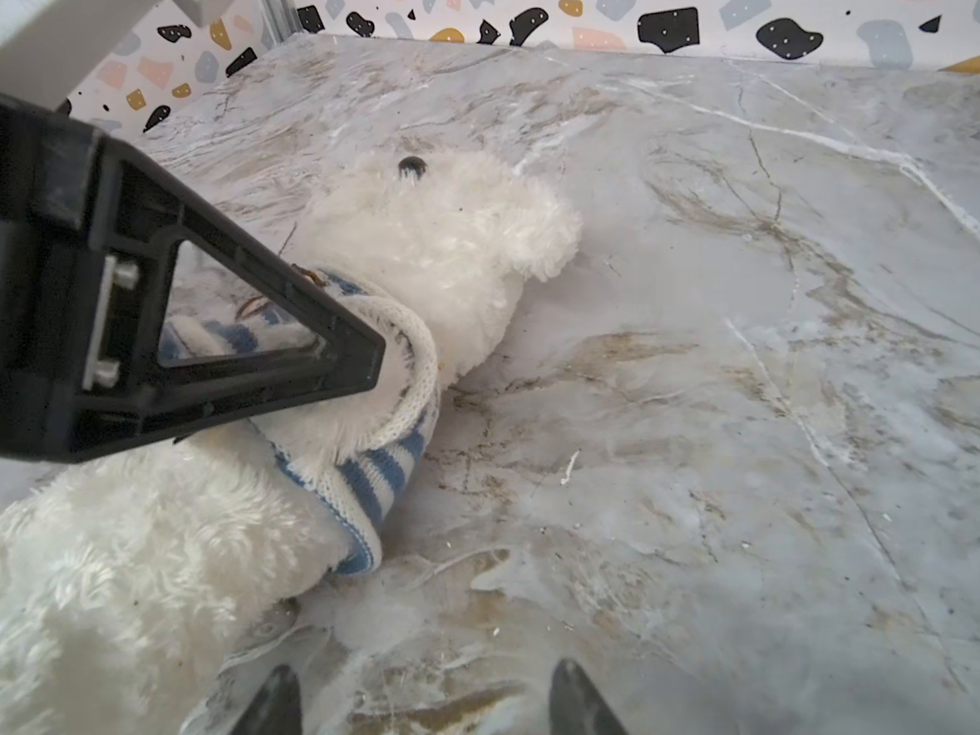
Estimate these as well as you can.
the teddy bear horizontal side vs hand: left
depth at the teddy bear (inches): 6.2
the striped knit distance from fingertips (inches): 4.1
